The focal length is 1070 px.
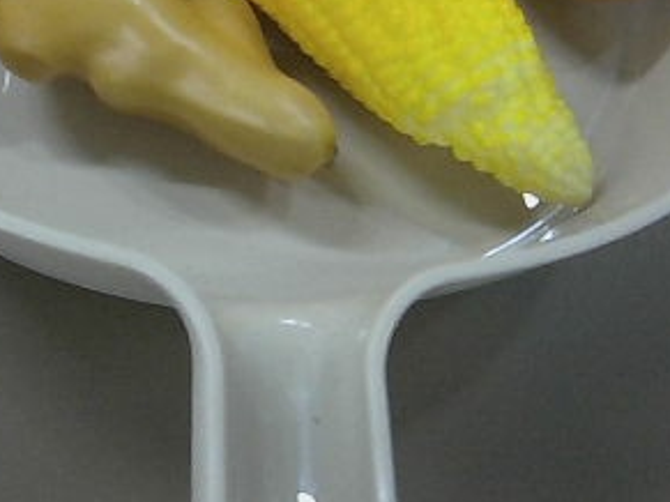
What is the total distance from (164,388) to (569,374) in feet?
0.305

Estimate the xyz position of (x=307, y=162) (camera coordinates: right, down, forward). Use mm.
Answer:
(-6, -19, 232)

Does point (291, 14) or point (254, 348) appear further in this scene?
point (291, 14)

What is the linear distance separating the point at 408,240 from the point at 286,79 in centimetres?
4.8

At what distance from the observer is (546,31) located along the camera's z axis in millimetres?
271

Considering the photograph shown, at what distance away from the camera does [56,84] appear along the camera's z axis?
24.3 centimetres

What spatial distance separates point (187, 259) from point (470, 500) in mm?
82

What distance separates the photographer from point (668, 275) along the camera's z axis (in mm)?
264

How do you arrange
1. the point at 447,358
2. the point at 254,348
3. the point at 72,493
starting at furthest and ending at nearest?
1. the point at 447,358
2. the point at 72,493
3. the point at 254,348

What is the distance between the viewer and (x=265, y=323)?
17.5 centimetres

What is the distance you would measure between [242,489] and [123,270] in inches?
1.75

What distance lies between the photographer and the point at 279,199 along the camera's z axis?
0.811 feet

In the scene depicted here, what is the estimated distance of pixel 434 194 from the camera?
254 millimetres

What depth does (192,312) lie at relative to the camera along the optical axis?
170 mm

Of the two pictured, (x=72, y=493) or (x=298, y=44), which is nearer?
(x=72, y=493)

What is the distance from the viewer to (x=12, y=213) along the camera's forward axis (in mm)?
234

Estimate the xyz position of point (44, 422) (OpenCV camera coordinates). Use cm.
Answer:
(-6.2, 3.7, 22.5)

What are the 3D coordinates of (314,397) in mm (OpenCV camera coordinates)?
(-3, 23, 171)

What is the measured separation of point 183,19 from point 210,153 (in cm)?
3.3

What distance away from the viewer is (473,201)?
10.04 inches

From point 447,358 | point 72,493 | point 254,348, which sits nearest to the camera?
point 254,348

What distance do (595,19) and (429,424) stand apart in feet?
0.361
